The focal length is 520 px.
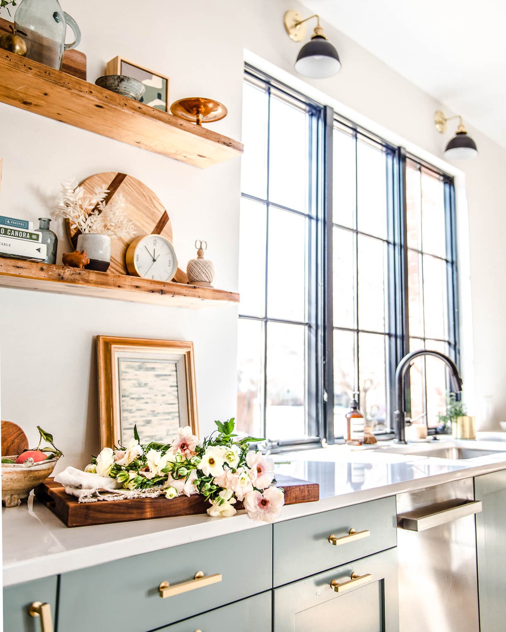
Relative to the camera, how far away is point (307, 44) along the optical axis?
2.17 m

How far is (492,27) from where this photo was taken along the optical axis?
8.80 feet

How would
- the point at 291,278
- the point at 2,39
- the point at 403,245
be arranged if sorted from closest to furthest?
the point at 2,39, the point at 291,278, the point at 403,245

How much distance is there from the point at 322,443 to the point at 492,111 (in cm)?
263

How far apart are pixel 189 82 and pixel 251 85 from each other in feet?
1.77

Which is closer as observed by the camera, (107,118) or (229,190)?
(107,118)

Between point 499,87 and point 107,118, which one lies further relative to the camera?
point 499,87

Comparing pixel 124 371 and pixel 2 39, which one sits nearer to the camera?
pixel 2 39

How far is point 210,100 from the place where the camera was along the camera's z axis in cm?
163

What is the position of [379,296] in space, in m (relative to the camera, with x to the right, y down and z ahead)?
(0.72, -0.11, 2.97)

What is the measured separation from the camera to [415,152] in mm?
3225

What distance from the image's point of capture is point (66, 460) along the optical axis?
145 centimetres

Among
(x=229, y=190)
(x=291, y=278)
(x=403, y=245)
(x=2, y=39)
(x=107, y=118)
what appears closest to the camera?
(x=2, y=39)

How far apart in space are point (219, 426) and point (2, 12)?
128 centimetres

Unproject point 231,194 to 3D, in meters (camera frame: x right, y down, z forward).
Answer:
(-0.08, -0.46, 1.98)

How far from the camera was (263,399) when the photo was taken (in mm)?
2227

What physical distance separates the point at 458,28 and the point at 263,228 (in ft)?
5.02

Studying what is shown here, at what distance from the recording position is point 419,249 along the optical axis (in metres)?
3.29

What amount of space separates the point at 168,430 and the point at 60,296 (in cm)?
52

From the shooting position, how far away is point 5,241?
120 cm

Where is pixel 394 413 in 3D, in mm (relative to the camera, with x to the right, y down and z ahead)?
(727, 504, 2682)

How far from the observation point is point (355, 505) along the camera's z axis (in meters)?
1.38

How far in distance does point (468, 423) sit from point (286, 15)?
233 centimetres
